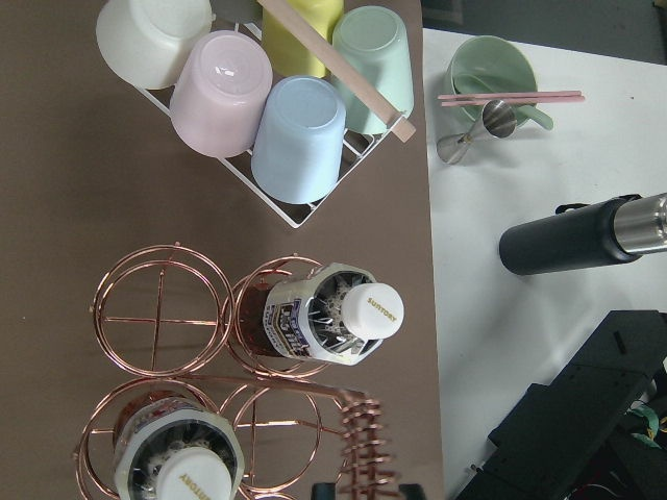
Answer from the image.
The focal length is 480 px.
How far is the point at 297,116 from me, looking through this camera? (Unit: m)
Around 0.34 meters

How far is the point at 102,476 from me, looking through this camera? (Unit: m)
Around 0.42 meters

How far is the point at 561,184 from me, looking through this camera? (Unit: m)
Around 0.72 meters

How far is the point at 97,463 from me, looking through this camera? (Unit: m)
Around 0.42 meters

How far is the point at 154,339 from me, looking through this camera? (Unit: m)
Around 0.43 meters

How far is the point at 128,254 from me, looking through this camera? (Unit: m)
Around 0.43 meters

